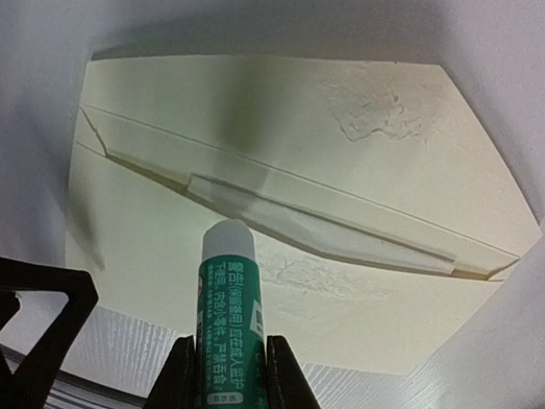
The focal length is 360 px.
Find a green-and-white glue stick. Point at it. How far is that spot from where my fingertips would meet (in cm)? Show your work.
Where the fingertips would meet: pixel (233, 354), depth ≈ 9.3 cm
Green-and-white glue stick: pixel (230, 306), depth ≈ 9.3 cm
Forward = object depth − fingertip depth = 9.3 − 9.3 = 0.0 cm
Right of the fingertips ≈ -0.1 cm
Down from the fingertips ≈ -1.5 cm
Total distance = √(forward² + right² + down²) = √(0.0² + (-0.1)² + (-1.5)²) = 1.5 cm
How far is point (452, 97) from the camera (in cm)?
11.4
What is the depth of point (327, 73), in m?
0.115
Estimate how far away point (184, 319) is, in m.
0.178
